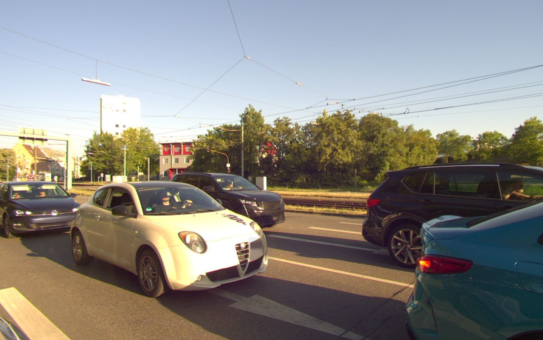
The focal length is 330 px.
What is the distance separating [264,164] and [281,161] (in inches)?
176

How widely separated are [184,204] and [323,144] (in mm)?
41904

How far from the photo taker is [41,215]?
881cm

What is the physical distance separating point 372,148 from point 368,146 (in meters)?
0.62

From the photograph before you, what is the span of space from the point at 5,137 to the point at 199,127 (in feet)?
75.5

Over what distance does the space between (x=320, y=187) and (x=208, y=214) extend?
144ft

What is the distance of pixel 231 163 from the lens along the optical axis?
6575 centimetres

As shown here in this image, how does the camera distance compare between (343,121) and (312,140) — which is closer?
(343,121)

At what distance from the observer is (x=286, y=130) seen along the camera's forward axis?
183ft

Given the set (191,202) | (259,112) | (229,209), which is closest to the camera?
(229,209)

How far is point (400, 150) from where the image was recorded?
46.9m

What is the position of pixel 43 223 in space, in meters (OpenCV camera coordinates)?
(-5.82, 1.32, 8.69)

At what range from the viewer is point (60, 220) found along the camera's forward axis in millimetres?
9093

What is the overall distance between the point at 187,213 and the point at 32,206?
656 centimetres

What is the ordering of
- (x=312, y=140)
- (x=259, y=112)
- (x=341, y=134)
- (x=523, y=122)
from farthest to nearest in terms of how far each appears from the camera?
1. (x=523, y=122)
2. (x=259, y=112)
3. (x=312, y=140)
4. (x=341, y=134)

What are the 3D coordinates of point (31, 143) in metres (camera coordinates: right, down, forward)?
(-25.79, -2.78, 36.64)

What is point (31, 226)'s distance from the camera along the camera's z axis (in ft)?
28.0

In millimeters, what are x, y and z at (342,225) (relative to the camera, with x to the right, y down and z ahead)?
(2306, 1734, 10668)

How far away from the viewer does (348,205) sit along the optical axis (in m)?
19.3

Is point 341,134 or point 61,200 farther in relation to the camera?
point 341,134

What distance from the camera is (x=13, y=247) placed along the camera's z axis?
24.9 feet

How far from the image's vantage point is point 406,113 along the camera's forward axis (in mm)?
20801

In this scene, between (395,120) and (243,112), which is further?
(243,112)
